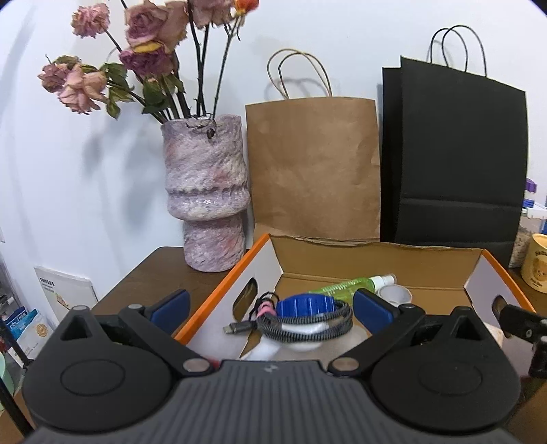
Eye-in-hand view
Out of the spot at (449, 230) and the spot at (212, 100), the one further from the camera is the spot at (212, 100).
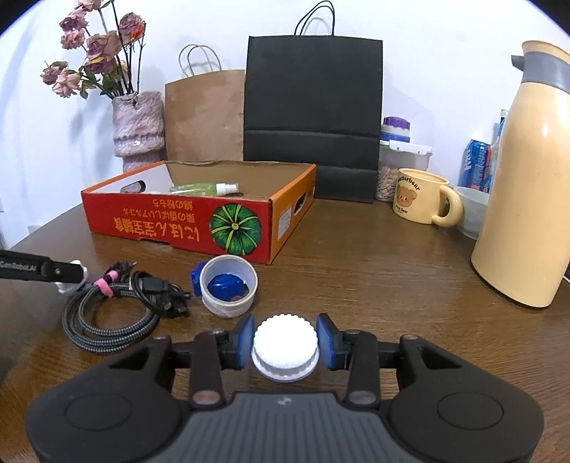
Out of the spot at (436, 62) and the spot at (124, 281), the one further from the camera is the spot at (436, 62).
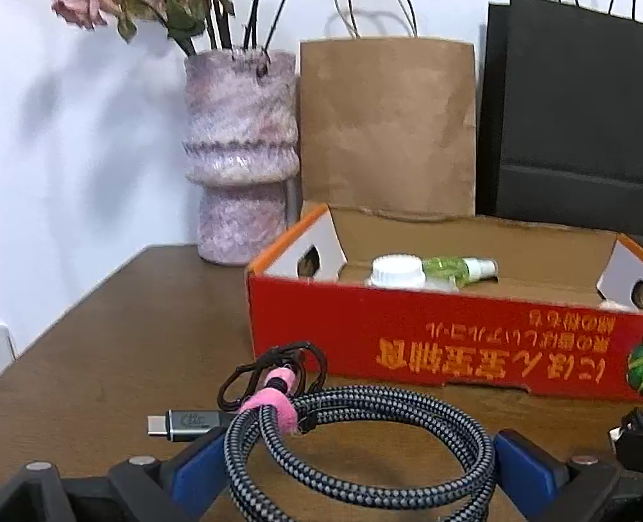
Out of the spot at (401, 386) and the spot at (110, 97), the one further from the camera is the spot at (110, 97).
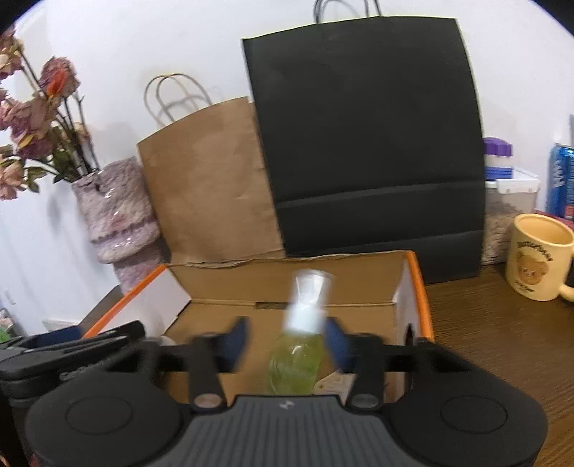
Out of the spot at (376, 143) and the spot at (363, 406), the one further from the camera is the spot at (376, 143).
